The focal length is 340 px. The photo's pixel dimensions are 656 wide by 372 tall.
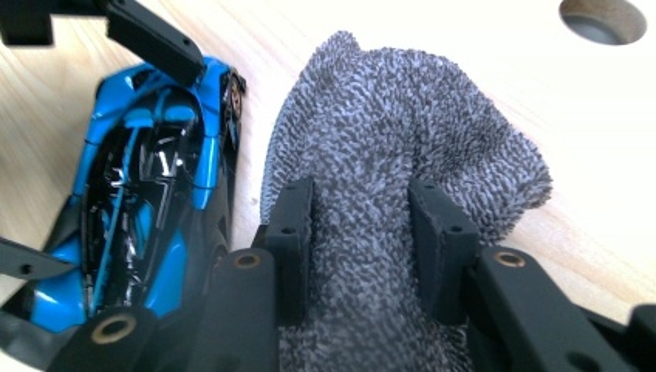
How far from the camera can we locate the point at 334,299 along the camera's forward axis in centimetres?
8.4

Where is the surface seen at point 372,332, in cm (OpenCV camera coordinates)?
(1.1, 3.5, 8.0)

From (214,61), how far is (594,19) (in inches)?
9.15

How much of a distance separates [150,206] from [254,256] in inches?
2.99

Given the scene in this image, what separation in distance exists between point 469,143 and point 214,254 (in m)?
0.104

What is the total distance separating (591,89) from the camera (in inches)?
7.12

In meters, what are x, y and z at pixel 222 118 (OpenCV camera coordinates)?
(-0.049, -0.031, 0.156)

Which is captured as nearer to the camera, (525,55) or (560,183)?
(560,183)

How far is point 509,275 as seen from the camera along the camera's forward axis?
0.213 feet

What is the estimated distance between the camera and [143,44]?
14.1cm

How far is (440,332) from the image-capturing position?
3.43 inches

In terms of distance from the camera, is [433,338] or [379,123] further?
[379,123]

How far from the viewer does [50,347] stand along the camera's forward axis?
0.105m

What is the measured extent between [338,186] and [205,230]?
0.193 feet

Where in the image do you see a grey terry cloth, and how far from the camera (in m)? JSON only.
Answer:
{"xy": [387, 155], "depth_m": 0.107}

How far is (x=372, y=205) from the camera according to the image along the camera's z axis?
96mm

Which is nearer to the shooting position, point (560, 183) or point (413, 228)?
point (413, 228)

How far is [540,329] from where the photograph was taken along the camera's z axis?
51 mm
